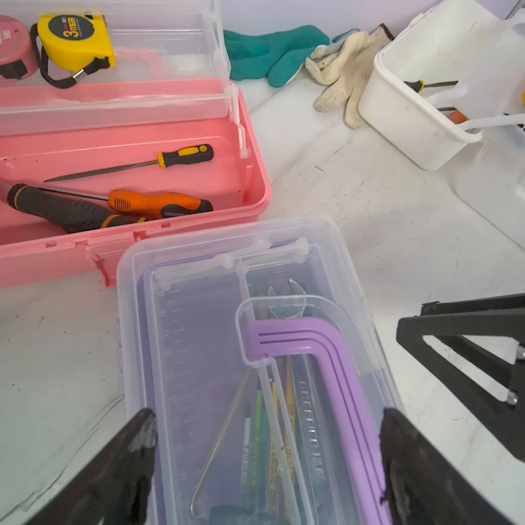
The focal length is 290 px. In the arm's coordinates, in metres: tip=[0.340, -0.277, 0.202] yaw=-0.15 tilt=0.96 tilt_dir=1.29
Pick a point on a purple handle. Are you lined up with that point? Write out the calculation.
Purple handle: pixel (278, 337)
Going straight down, the gripper lands at: (236, 422)
Offset right in the picture ≈ 0.011 m
Offset up in the picture ≈ 0.039 m
Picture right, in the arm's axes = (cos(yaw), sin(yaw)) = (cos(-0.15), sin(-0.15)) = (0.989, -0.149)
Picture up, in the arm's axes = (-sin(yaw), cos(yaw)) = (0.149, 0.989)
Move = offset right · picture right + offset up · picture up = 0.011 · (0.989, -0.149) + 0.039 · (0.149, 0.989) = (0.017, 0.037) m
Target = tip + move = (0.340, -0.277) + (0.017, 0.037) = (0.357, -0.240) m
Distance to move = √(0.017² + 0.037²) = 0.041 m
Lined up (within 0.02 m)? 0.041 ≥ 0.02, so no
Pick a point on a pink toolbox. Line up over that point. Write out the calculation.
Pink toolbox: pixel (27, 132)
Going straight down, the gripper lands at: (236, 422)
Offset right in the picture ≈ -0.198 m
Offset up in the picture ≈ 0.208 m
Picture right, in the arm's axes = (cos(yaw), sin(yaw)) = (cos(-0.15), sin(-0.15)) = (0.989, -0.149)
Picture up, in the arm's axes = (-sin(yaw), cos(yaw)) = (0.149, 0.989)
Move = offset right · picture right + offset up · picture up = -0.198 · (0.989, -0.149) + 0.208 · (0.149, 0.989) = (-0.165, 0.235) m
Target = tip + move = (0.340, -0.277) + (-0.165, 0.235) = (0.175, -0.042) m
Distance to move = √((-0.165)² + 0.235²) = 0.287 m
Already lined up (within 0.02 m)? 0.287 ≥ 0.02, so no
